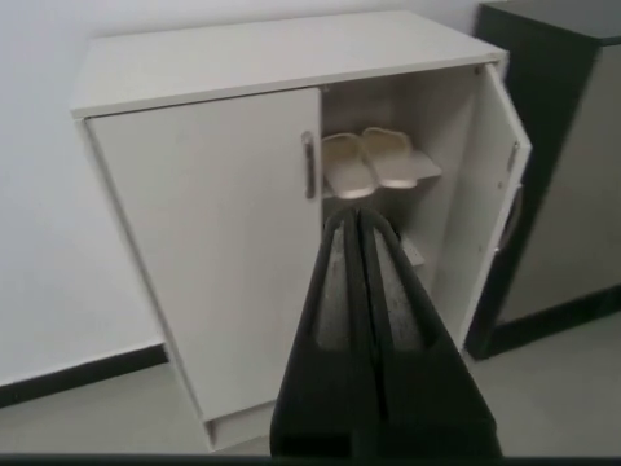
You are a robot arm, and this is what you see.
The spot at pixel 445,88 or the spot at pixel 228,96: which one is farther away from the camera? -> the spot at pixel 445,88
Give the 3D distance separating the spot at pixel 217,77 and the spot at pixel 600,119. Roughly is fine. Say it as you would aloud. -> fifty-seven centimetres
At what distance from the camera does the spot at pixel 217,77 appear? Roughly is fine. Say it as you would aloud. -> forty-five centimetres
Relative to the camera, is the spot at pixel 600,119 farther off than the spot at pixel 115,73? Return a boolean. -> true
